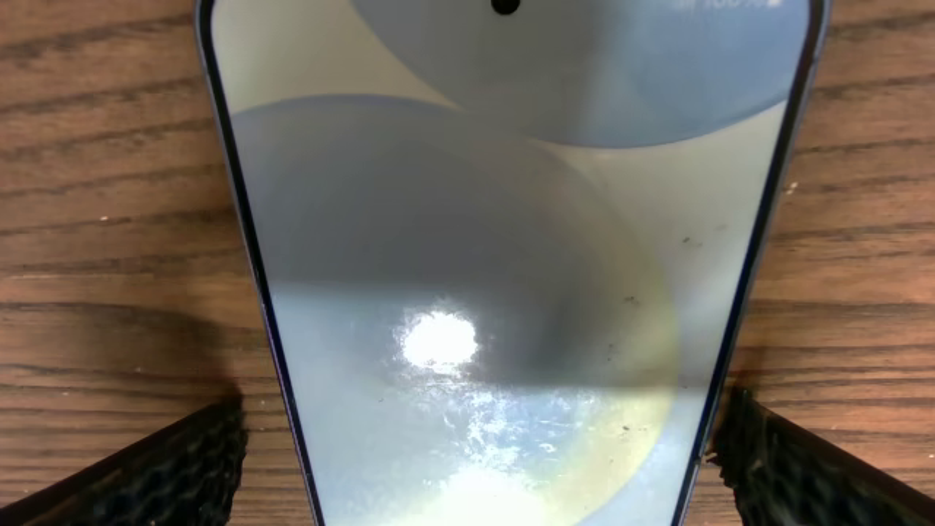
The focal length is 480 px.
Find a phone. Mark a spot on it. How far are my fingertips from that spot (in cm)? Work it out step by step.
Where the fingertips would meet: pixel (463, 432), depth: about 9.5 cm
Phone: pixel (507, 155), depth: about 6.5 cm
Ahead = object depth - fingertip depth = 6.5 - 9.5 = -3.0 cm
Right of the fingertips: about 0.6 cm
Down from the fingertips: about -4.9 cm
Straight-line distance = sqrt(ahead^2 + right^2 + down^2) = sqrt((-3.0)^2 + 0.6^2 + (-4.9)^2) = 5.8 cm
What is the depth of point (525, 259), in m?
0.072
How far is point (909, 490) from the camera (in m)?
0.062
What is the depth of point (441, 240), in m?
0.071
